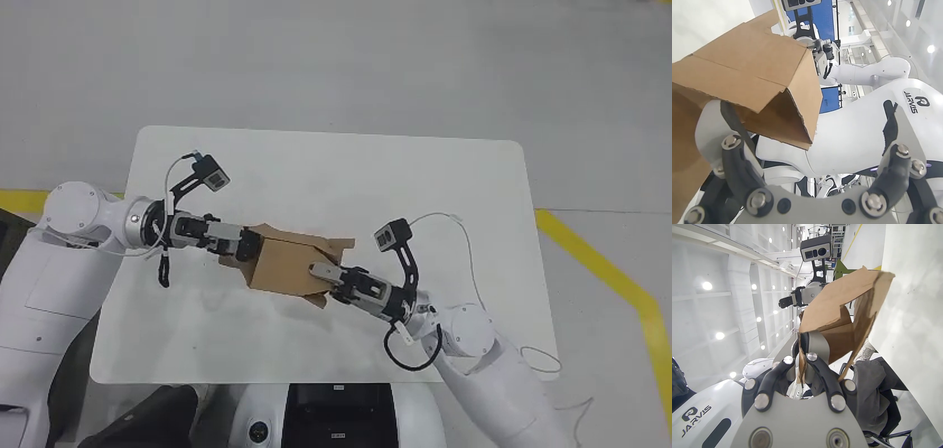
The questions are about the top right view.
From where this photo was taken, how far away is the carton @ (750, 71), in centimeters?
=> Maybe 12 cm.
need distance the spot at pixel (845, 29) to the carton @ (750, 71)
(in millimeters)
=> Straight line: 6441 mm.
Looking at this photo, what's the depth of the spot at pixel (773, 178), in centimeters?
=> That's 55 cm.
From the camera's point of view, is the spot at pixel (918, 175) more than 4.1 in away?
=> no
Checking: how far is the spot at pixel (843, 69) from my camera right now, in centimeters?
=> Estimated at 53 cm.
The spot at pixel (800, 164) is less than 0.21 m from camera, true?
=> no
